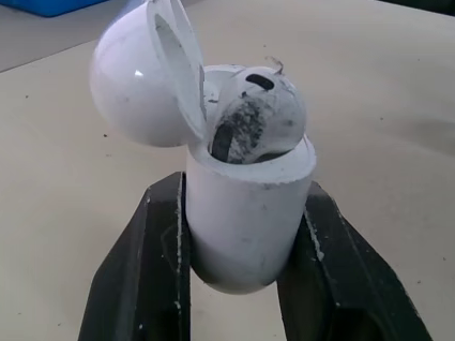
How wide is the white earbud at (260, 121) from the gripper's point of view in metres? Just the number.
0.014

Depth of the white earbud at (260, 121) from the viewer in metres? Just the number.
0.062

